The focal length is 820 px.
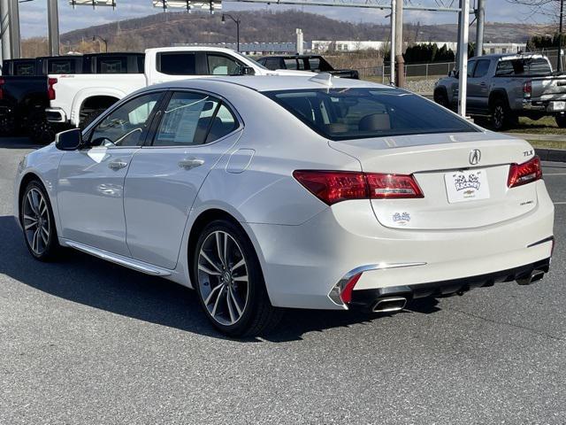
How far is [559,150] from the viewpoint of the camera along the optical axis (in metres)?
16.1

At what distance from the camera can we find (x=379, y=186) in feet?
14.4

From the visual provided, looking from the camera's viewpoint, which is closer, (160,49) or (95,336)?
(95,336)

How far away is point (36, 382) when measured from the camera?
4.32 m

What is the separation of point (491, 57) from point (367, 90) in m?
17.1

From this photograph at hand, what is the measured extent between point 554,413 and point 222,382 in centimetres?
165

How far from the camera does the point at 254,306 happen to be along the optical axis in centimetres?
480

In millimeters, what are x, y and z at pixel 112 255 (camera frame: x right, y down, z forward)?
(-1249, 315, 6051)

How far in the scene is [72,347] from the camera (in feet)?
16.0

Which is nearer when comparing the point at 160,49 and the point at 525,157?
the point at 525,157

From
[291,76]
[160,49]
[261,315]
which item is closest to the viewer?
[261,315]

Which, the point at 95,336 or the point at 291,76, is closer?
the point at 95,336

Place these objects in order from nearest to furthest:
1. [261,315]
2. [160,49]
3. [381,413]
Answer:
[381,413] < [261,315] < [160,49]

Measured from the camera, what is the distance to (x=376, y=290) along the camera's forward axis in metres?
4.38

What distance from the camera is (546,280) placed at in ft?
20.9

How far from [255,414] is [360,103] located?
2.38 m

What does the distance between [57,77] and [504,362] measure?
15.4 meters

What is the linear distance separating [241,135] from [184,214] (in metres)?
0.63

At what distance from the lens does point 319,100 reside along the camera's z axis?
532 cm

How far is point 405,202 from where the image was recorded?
4422 millimetres

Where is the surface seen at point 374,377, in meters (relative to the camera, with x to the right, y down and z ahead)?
(0.48, 0.86, 4.32)

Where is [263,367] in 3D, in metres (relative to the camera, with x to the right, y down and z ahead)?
(-0.10, 0.85, 4.50)

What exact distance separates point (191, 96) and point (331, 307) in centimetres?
192
